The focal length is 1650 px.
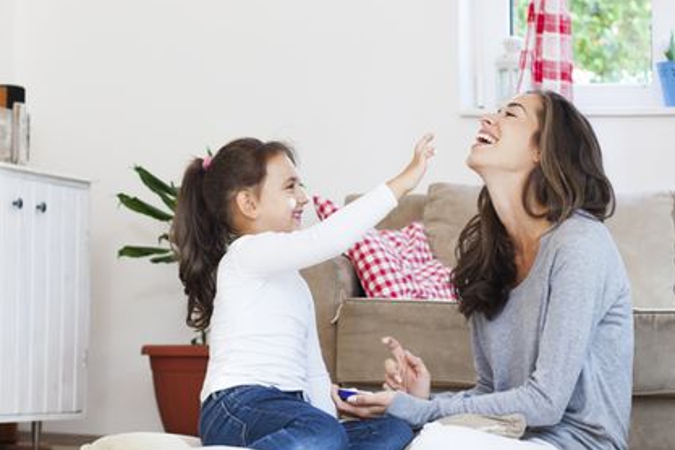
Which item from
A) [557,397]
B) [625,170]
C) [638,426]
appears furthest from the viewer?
[625,170]

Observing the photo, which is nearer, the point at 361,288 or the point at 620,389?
the point at 620,389

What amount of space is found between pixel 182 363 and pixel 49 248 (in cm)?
53

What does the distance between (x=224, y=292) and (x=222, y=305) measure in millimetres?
25

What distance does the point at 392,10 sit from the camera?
213 inches

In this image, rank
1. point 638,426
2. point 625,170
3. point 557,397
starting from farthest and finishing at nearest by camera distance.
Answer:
point 625,170 > point 638,426 > point 557,397

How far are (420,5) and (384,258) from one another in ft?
4.30

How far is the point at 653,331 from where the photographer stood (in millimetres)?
3935

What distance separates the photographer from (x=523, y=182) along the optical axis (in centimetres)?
331

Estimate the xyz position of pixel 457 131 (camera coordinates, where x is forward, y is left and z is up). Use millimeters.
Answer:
(5311, -382, 298)

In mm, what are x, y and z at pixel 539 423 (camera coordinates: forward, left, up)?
(3060, -370, -363)

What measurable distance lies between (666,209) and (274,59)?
1460 mm

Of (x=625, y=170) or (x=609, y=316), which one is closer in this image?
(x=609, y=316)

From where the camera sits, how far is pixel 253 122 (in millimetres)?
5479

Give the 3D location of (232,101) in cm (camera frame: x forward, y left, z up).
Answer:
(550, 35, 41)

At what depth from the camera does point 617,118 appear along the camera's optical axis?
5.20 meters

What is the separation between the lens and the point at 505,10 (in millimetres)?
5438

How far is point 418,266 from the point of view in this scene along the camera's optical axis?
4508 mm

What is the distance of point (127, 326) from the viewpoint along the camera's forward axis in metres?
5.53

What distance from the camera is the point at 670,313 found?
12.9 feet

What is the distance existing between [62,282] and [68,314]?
110 mm

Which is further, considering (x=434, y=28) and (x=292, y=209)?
(x=434, y=28)

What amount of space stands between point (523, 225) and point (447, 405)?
0.42 metres
